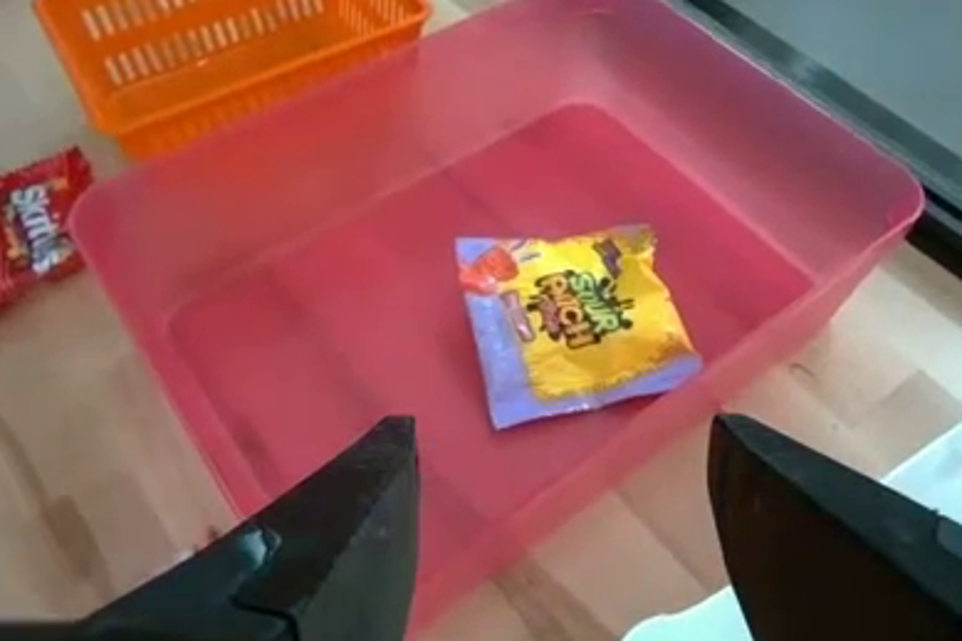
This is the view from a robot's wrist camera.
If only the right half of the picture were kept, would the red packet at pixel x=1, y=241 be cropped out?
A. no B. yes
B. yes
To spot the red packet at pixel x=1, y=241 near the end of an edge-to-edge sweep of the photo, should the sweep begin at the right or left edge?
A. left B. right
B. right
